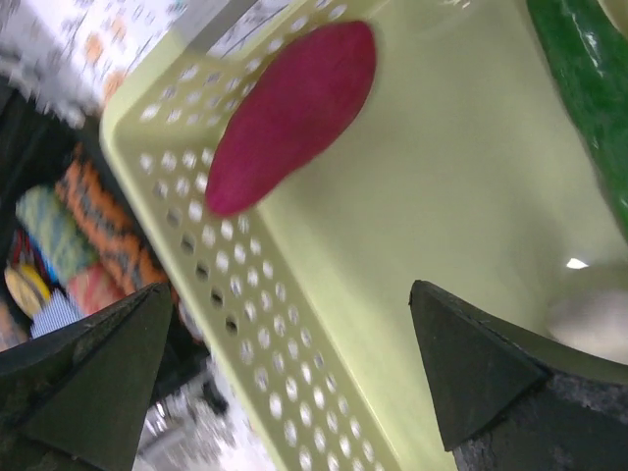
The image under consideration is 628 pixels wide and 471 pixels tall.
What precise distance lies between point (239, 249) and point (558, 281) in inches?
6.30

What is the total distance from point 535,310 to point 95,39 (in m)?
0.325

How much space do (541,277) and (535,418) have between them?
0.492ft

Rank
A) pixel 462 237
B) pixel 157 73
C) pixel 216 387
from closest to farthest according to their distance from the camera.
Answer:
pixel 157 73 → pixel 462 237 → pixel 216 387

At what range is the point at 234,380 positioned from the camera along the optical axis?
0.191 meters

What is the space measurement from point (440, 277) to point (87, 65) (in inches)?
11.06

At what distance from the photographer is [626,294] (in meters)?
0.167

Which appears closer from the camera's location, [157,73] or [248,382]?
[157,73]

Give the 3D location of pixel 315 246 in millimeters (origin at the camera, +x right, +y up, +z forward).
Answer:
(0, -7, 253)

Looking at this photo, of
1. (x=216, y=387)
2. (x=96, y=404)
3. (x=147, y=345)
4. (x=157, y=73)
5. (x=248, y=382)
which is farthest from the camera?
(x=216, y=387)

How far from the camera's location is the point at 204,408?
0.321 meters

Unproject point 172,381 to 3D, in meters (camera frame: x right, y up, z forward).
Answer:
(-0.094, -0.096, 0.274)

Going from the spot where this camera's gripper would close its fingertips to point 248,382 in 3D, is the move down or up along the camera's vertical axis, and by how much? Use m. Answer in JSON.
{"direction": "down", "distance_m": 0.048}

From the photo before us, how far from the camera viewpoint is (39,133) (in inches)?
10.93

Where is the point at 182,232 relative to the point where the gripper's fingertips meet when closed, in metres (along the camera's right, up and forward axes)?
(-0.056, 0.022, 0.054)

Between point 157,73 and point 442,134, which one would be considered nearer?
point 157,73

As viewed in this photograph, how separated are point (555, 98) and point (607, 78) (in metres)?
0.025

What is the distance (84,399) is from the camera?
0.086 metres

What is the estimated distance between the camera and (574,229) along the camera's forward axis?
0.198m

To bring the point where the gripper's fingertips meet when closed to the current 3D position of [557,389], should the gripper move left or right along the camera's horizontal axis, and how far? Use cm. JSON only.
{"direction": "right", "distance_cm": 4.7}

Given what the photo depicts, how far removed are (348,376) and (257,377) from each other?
0.079m

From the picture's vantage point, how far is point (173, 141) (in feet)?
0.730

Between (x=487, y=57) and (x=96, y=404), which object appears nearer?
(x=96, y=404)

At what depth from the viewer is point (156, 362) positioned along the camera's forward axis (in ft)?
0.430

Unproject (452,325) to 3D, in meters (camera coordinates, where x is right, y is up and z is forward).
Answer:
(0.036, -0.024, 0.113)

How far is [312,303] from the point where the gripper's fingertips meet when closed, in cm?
11.5

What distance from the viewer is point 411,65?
0.693ft
